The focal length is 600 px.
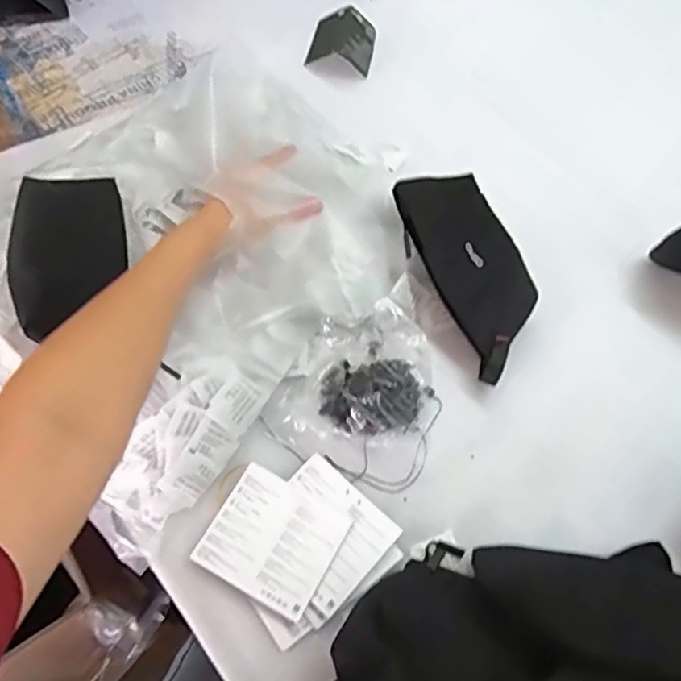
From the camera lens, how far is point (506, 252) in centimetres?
58.2

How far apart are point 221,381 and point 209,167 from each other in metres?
0.213

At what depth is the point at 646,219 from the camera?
0.669 m

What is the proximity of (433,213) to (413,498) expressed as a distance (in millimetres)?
272

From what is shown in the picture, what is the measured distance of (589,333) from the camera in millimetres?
600

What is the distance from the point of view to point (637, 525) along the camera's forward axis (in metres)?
0.508

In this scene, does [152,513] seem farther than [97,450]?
Yes

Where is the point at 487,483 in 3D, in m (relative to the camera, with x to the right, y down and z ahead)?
(0.132, 0.128, 0.529)

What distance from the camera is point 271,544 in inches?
19.09

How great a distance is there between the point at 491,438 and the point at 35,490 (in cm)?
38.3

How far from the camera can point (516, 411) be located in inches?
22.28

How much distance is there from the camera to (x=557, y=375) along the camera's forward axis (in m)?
0.583

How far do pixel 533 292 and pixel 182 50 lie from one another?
1.782 ft

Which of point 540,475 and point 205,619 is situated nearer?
point 205,619

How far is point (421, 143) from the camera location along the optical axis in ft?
2.376

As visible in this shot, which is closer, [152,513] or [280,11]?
[152,513]

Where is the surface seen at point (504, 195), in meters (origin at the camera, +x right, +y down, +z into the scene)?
(0.185, -0.163, 0.674)

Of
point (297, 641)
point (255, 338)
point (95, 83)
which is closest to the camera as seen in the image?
point (297, 641)

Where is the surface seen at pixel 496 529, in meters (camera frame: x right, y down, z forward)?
(0.134, 0.163, 0.506)

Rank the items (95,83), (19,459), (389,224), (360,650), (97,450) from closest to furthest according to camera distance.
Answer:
(19,459) → (97,450) → (360,650) → (389,224) → (95,83)

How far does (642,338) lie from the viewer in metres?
0.598

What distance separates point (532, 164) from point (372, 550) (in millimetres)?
497

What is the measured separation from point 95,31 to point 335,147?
0.386 m
